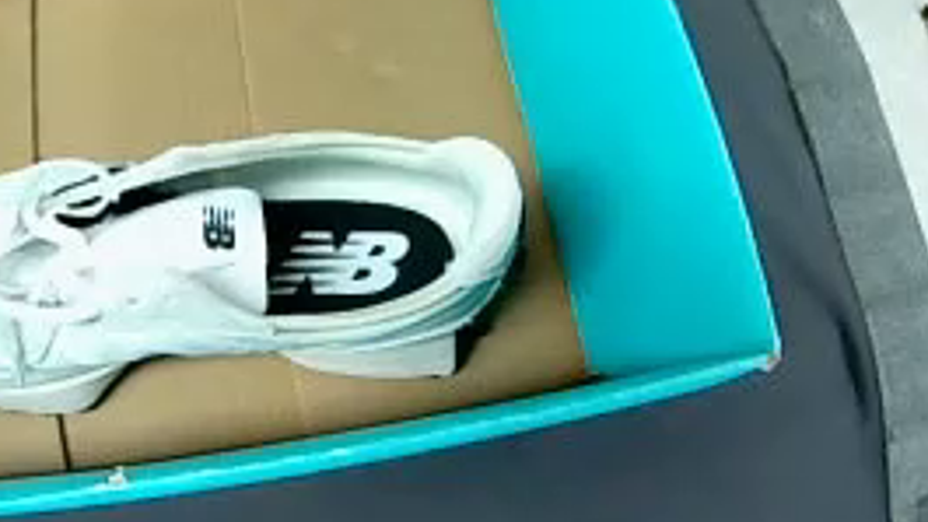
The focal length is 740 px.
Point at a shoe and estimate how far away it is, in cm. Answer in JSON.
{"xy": [337, 253], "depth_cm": 30.3}
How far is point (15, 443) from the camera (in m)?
0.314
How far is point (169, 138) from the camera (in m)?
0.354
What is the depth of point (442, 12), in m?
0.380
